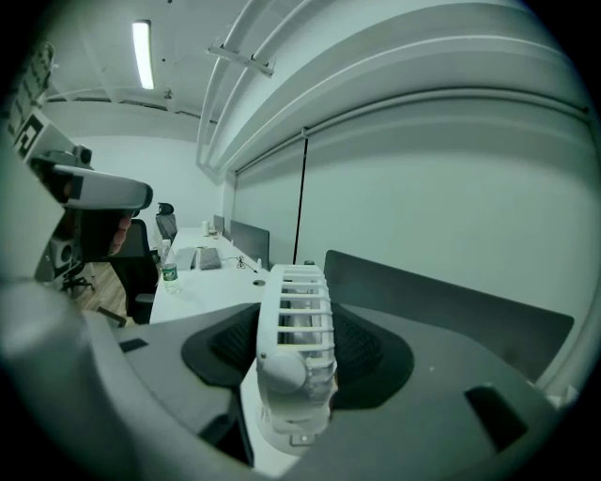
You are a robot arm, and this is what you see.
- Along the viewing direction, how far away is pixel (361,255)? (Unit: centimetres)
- Roughly 67.8 centimetres from the viewpoint.
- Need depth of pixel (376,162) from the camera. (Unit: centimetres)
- Depth: 59.8 centimetres.
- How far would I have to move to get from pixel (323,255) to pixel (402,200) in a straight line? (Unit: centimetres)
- Around 52.8 centimetres, point to point.
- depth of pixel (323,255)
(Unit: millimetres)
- That's 866 millimetres.
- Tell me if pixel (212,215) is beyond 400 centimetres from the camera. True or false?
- False.
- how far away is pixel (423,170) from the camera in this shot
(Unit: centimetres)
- It's 44.2 centimetres away.
